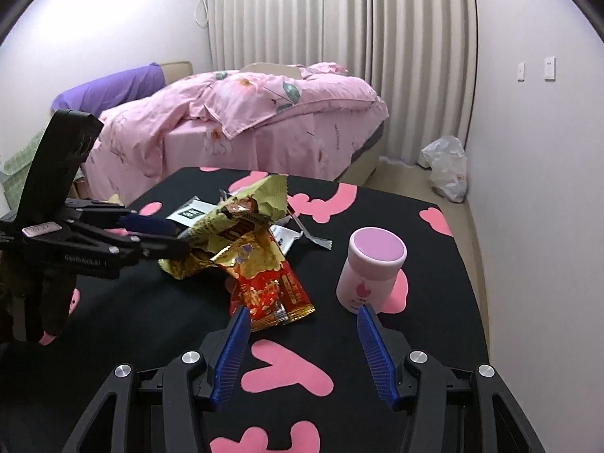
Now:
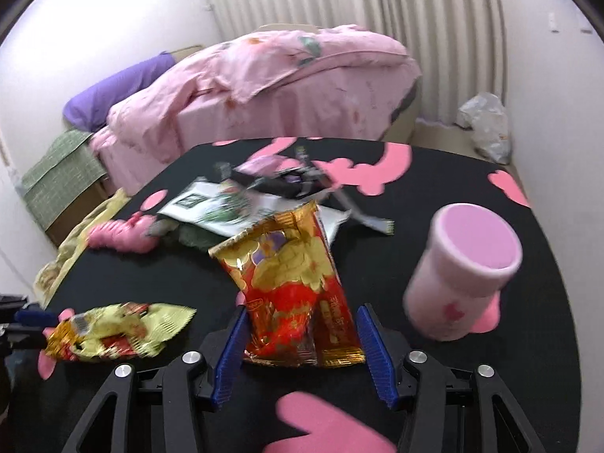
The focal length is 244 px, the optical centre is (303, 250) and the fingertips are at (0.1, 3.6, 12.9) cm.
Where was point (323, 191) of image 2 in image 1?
[286, 217]
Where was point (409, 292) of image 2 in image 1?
[339, 283]
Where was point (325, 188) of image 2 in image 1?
[288, 215]
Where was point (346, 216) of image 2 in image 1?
[299, 235]
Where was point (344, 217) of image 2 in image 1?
[298, 236]
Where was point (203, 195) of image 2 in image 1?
[199, 211]
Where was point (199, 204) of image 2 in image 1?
[198, 217]
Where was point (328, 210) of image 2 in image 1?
[287, 230]
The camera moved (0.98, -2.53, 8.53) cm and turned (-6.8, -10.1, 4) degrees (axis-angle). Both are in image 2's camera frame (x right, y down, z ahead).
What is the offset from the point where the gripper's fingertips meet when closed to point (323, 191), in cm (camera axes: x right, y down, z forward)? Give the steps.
Same point in image 1: (286, 217)
Lens distortion: small
With the camera's turn undone = (286, 217) rotated by (6.8, 10.1, -4) degrees = (326, 187)
Disparity in y = 187 − 191 = -4 px, too small to triangulate
Depth ≈ 17.7 cm
Right of the camera = (x − centre x) × depth ÷ focal length = (323 − 303) × 17.7 ÷ 244 = 1.5 cm
Down from the camera = (y − centre y) × depth ÷ focal length = (191 − 250) × 17.7 ÷ 244 = -4.3 cm
From the fingertips = (right, down, depth) − fingertips = (1.5, -4.3, 17.7) − (0.1, 3.6, 12.9) = (1.4, -7.9, 4.8) cm
Between the fingers? no
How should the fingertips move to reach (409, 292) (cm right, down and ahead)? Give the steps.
Same point in image 1: (339, 283)
Lens distortion: small
With the camera's turn undone = (339, 283) rotated by (6.8, 10.1, -4) degrees = (385, 250)
Disparity in y = 250 − 292 = -42 px
Pixels from centre = 250 − 250 = 0 px
Depth = (focal length × move down − pixels from centre × move ahead) ÷ disparity = (244 × (-2.53) − 0 × 8.53) ÷ (-42) = (-617.32 − 0) ÷ (-42) = -617.32 ÷ (-42) = 14.7 cm
Right of the camera ≈ 6.9 cm
Down from the camera ≈ 2.7 cm
From the fingertips = (right, down, depth) − fingertips = (6.9, 2.7, 14.7) − (0.1, 3.6, 12.9) = (6.8, -0.9, 1.8) cm
Between the fingers? no
